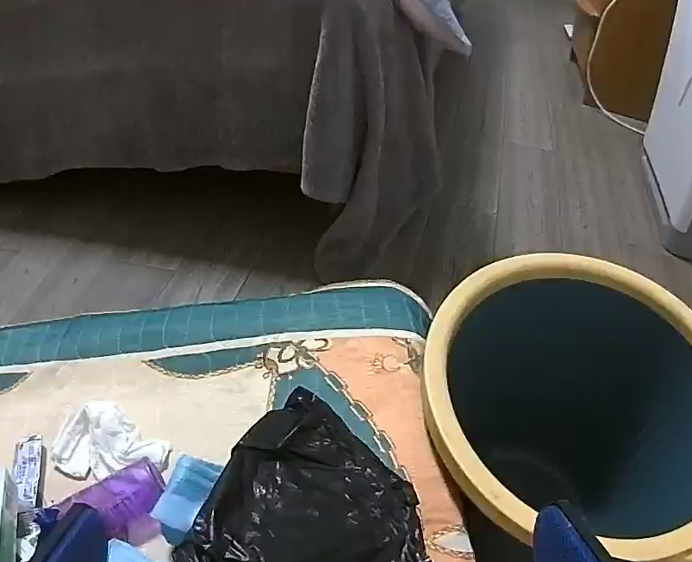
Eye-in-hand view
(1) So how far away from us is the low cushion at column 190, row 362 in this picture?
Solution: 14.7 inches
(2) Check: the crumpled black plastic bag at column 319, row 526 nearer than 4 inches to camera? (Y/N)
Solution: N
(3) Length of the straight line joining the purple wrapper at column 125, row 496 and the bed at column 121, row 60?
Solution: 25.6 inches
